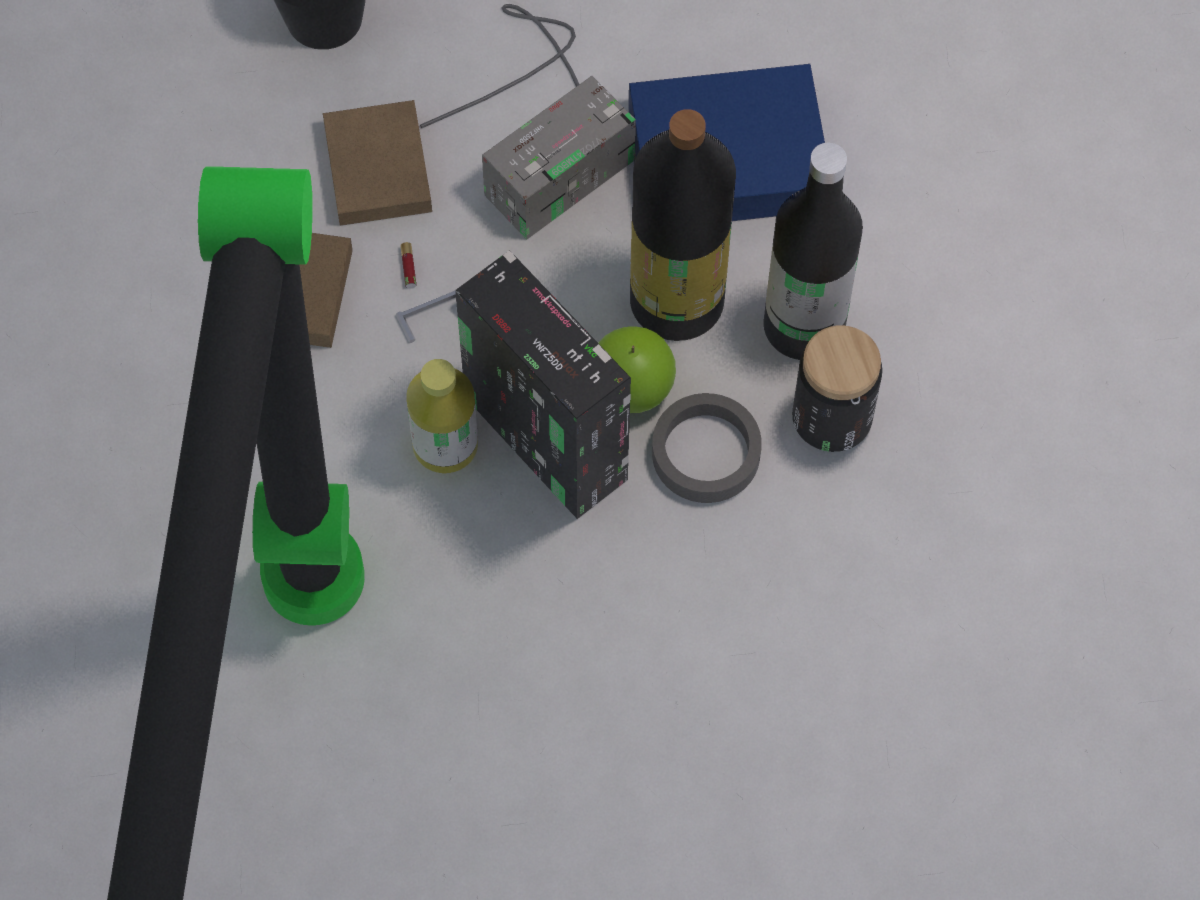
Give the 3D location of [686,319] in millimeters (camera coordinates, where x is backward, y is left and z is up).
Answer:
(-2648, -79, 119)

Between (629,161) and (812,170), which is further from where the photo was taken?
(629,161)

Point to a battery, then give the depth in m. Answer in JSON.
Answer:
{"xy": [408, 265], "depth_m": 2.706}

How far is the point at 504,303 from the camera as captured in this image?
2.46 metres

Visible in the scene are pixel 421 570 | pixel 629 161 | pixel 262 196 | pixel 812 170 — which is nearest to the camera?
pixel 262 196

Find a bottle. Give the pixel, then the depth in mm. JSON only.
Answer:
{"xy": [442, 417], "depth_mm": 2534}

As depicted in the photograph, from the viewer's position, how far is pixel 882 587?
2585mm

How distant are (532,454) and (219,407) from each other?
567 mm

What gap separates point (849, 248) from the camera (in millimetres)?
2509

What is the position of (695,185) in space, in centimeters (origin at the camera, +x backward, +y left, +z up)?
(-245.6, -8.0, 22.3)

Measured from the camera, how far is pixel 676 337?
8.792ft

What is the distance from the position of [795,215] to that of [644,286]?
0.19 metres

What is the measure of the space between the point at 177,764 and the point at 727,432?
77.0cm

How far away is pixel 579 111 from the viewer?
269.9 centimetres

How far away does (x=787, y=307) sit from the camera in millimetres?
2598

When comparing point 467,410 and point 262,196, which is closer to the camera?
point 262,196

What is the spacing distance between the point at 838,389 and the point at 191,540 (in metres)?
0.69

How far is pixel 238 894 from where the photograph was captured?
8.090 feet

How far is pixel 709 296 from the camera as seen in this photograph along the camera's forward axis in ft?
8.61
